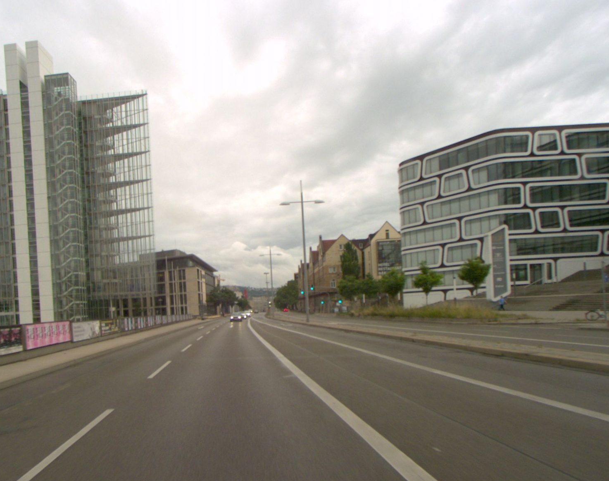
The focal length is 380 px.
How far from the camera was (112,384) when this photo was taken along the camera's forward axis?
25.7ft

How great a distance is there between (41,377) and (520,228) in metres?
62.5

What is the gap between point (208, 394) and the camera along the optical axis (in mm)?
7036

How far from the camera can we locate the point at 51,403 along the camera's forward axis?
6001 mm

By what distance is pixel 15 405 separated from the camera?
5.79 metres

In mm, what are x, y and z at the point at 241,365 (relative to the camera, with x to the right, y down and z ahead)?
(-1873, 3613, 10366)

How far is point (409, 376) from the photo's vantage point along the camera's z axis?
8689 millimetres

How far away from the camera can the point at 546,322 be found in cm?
2865

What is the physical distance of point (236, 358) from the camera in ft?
38.3

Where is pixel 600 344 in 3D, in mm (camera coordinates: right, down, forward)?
(10134, 3862, 15120)

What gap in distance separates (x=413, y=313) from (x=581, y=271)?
99.7 ft

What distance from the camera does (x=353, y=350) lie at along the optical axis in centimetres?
1350

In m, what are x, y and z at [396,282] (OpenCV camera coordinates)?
(10.78, 5.64, 50.21)

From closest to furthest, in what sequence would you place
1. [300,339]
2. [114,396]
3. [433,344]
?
1. [114,396]
2. [433,344]
3. [300,339]

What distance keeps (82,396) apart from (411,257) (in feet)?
210

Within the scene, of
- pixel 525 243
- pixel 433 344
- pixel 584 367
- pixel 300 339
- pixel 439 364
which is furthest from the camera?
pixel 525 243

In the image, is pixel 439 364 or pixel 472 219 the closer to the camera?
pixel 439 364

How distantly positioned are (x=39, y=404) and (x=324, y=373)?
6.33 metres

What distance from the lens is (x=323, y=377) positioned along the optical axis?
8521 mm

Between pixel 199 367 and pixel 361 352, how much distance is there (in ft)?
18.9

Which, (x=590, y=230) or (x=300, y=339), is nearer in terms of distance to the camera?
(x=300, y=339)

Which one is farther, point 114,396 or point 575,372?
point 575,372

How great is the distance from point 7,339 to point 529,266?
62.9m
